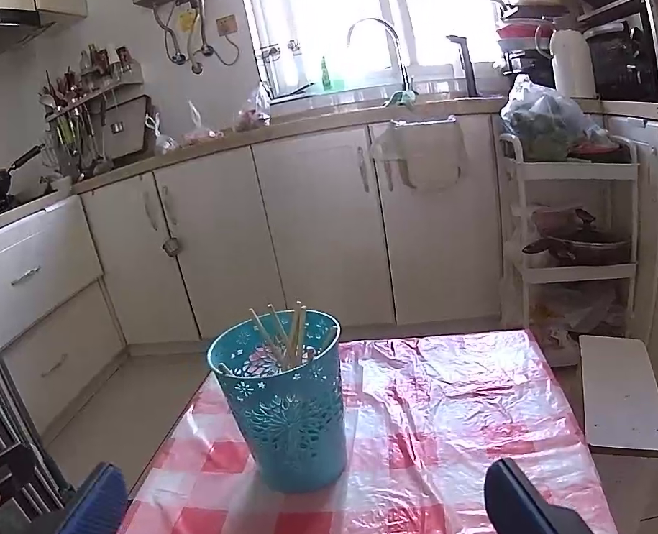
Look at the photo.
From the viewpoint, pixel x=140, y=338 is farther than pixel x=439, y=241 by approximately 0.33 meters.
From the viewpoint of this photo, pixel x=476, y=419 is 0.47 meters away.
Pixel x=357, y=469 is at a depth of 0.43 meters.
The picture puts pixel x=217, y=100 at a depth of 1.81 meters.
